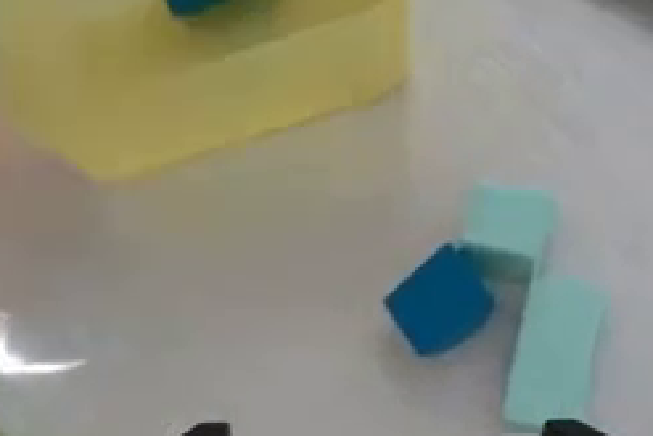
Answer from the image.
Suppose the image were accidentally flipped top-to-bottom. On which side of centre would the light teal block at column 551, row 381 then be, right or left? -> right
Would it be a mistake to describe the light teal block at column 551, row 381 as being to the left of the dark blue block at column 440, row 302 in this photo? -> yes
If a level laser beam moves downward across the image from its top, which of the dark blue block at column 440, row 302 or the light teal block at column 551, row 381 does it cross first? -> the dark blue block
In pixel coordinates where y counts downward from the top row, which of the dark blue block at column 440, row 302 or the light teal block at column 551, row 381 has the larger y value? -> the light teal block
